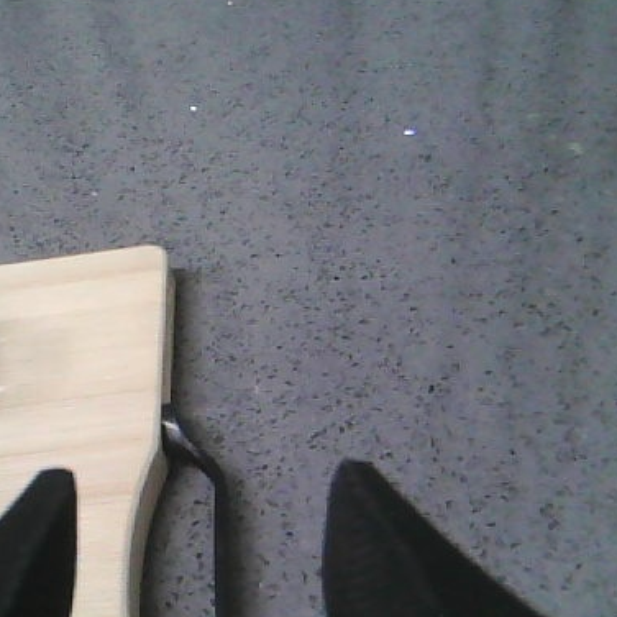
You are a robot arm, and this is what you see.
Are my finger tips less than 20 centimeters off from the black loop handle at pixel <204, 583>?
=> Yes.
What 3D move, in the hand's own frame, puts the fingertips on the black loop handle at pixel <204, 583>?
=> Left: 0.2 centimeters, down: 8.5 centimeters and forward: 8.9 centimeters.
